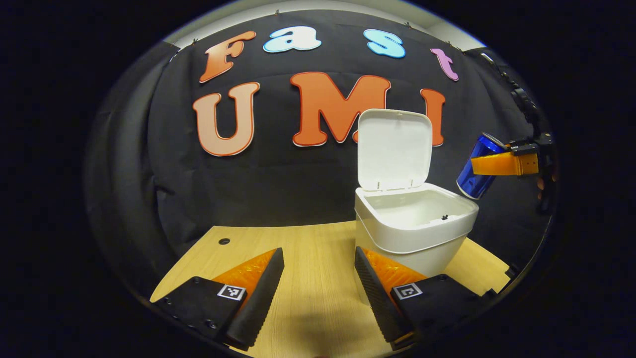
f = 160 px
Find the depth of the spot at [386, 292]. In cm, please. around 6.6 centimeters
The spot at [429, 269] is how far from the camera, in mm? around 199 millimeters
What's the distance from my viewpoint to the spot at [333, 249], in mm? around 496 millimeters
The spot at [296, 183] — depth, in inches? around 23.1 inches
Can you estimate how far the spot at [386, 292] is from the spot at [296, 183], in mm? around 539 millimeters
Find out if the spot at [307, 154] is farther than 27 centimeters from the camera yes
